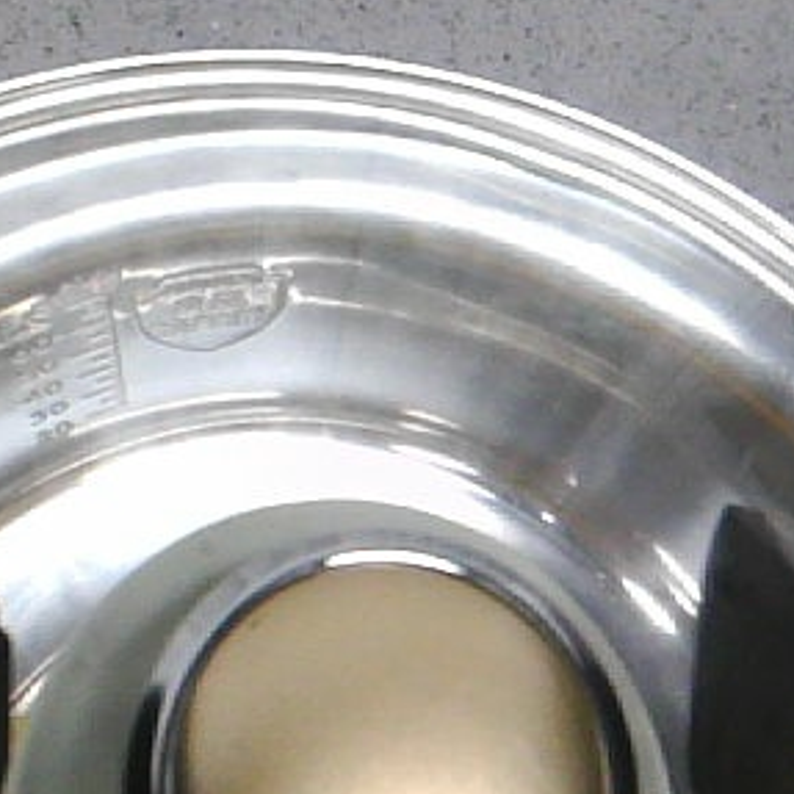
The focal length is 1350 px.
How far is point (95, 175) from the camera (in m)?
0.212
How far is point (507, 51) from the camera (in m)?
0.412
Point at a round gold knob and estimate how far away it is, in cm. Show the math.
Pixel: (388, 781)
Edges: (167, 789), (610, 789)
Size in the image = 610 - 167 = 443 px
Real size ~ 3.9 cm
Depth = focal length * real size / size in the image = 1350 * 3.9 / 443 = 11.9 cm
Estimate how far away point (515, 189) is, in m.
0.221
